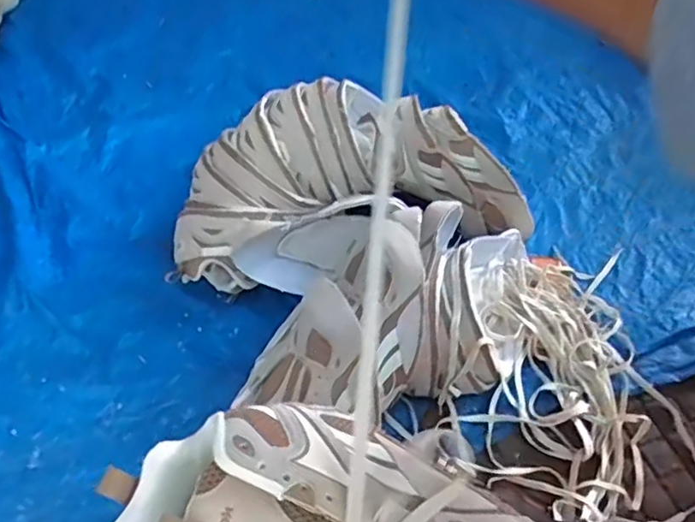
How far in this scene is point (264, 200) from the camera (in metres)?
0.778

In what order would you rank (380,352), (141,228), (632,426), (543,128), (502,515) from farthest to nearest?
(543,128) > (141,228) > (632,426) > (380,352) > (502,515)

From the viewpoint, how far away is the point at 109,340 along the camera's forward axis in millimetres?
812

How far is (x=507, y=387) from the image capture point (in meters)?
0.759

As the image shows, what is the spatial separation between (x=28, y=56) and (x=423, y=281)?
0.888 metres

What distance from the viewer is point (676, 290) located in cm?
87.9

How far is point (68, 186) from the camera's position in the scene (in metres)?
0.946

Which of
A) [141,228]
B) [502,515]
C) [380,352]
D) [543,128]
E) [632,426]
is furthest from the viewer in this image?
[543,128]

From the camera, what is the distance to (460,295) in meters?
0.684

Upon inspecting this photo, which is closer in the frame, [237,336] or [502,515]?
[502,515]

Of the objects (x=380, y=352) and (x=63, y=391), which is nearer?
(x=380, y=352)

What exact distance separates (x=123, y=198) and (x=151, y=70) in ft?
0.998

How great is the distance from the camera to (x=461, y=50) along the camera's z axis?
110.5 cm

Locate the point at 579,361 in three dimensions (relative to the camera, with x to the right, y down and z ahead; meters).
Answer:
(0.298, 0.129, 0.789)

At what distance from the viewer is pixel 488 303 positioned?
31.82 inches

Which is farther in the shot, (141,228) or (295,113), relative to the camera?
(141,228)

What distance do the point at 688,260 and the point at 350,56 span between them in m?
0.658

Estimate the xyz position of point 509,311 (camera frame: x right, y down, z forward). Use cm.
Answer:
(21.2, 6.7, 80.6)

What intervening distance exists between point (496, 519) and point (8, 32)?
46.98 inches

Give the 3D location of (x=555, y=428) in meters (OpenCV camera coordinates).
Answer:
(0.254, 0.205, 0.755)

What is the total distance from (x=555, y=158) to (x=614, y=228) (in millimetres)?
150

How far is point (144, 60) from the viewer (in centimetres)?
112.6

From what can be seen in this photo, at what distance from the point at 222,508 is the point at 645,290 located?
2.448 ft
